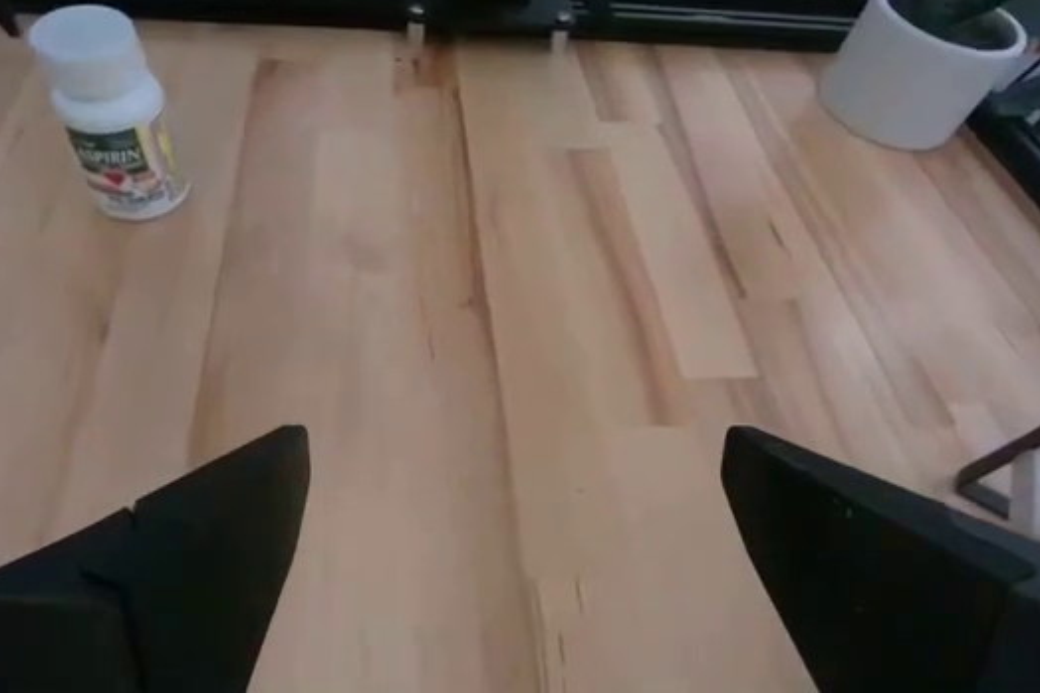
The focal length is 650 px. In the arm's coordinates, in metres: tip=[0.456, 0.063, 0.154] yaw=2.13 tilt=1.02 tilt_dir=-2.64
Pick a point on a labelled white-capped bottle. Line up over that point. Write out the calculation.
Labelled white-capped bottle: pixel (112, 116)
Spot straight below the gripper: (455, 657)
Error right in the picture: about -0.167 m
Error up in the picture: about 0.211 m
Picture right, in the arm's axes = (cos(yaw), sin(yaw)) = (cos(2.13), sin(2.13)) = (-0.531, 0.848)
Picture up, in the arm's axes = (-sin(yaw), cos(yaw)) = (-0.848, -0.531)
Move = error right * picture right + error up * picture up = -0.167 * (-0.531, 0.848) + 0.211 * (-0.848, -0.531) = (-0.090, -0.254) m
Target = tip + move = (0.456, 0.063) + (-0.090, -0.254) = (0.366, -0.191) m
Distance to move = sqrt((-0.090)^2 + (-0.254)^2) = 0.269 m
Lined up already (within 0.02 m)? 0.269 >= 0.02, so no
